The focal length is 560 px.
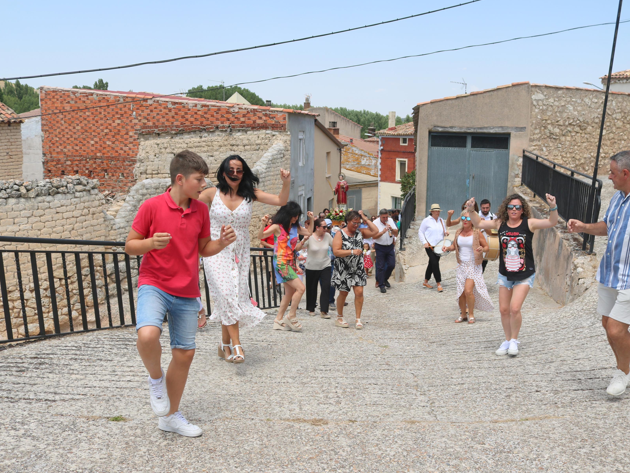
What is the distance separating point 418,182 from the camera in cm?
1682

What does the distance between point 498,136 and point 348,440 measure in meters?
14.0

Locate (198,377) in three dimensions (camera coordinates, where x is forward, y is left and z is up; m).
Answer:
(4.70, 0.97, -1.17)

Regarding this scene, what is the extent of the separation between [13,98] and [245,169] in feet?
171

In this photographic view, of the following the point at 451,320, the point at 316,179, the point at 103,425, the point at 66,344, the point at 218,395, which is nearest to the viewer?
the point at 103,425

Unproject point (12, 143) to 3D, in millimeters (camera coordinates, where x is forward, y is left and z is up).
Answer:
(20663, 10954, 3365)

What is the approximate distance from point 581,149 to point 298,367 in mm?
14271

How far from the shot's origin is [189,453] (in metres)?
3.21

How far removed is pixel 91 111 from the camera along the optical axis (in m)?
23.1

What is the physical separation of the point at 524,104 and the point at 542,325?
1021cm

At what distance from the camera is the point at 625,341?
13.1ft

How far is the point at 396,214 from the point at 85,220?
9.91m

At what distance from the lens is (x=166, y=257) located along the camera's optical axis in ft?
11.0

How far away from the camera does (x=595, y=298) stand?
705 cm

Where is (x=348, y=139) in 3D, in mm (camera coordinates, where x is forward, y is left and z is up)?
(52516, -3170, 9006)

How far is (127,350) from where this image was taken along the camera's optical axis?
5.39 metres

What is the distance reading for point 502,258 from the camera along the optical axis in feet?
19.3

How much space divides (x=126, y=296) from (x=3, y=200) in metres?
4.32

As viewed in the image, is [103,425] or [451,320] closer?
[103,425]

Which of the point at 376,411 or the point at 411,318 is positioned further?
the point at 411,318

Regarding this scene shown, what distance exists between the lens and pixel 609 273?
4.11m

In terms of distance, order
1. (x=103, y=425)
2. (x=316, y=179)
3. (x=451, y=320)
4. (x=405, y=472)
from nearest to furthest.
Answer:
(x=405, y=472), (x=103, y=425), (x=451, y=320), (x=316, y=179)

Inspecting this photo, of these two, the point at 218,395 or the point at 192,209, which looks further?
the point at 218,395
